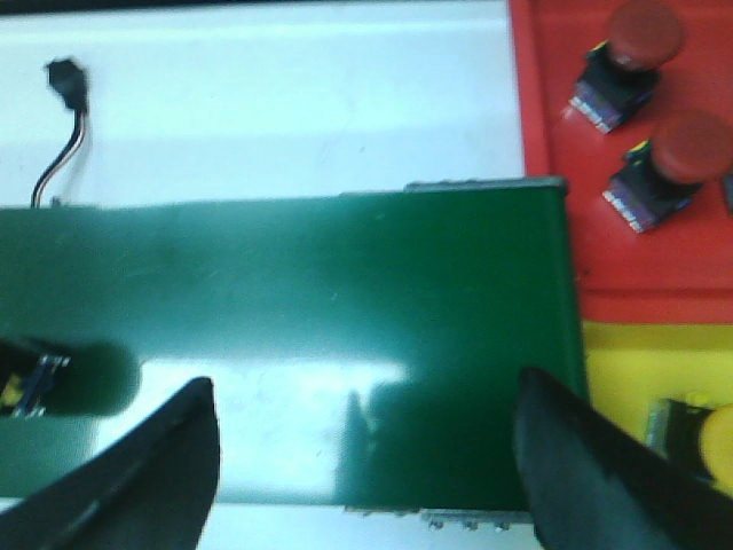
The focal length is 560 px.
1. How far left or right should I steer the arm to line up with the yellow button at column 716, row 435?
right by 14.1 cm
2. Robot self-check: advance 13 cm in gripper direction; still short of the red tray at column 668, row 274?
yes
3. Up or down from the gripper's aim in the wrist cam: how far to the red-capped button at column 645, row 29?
up by 8.0 cm
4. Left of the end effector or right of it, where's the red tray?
right
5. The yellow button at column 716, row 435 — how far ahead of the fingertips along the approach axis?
around 9.6 cm
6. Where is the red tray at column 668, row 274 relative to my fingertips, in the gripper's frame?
right by 16.9 cm, down by 4.9 cm, forward by 20.3 cm
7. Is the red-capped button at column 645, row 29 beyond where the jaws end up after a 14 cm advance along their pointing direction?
yes
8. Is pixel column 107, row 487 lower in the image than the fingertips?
yes
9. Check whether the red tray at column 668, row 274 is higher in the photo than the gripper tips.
yes
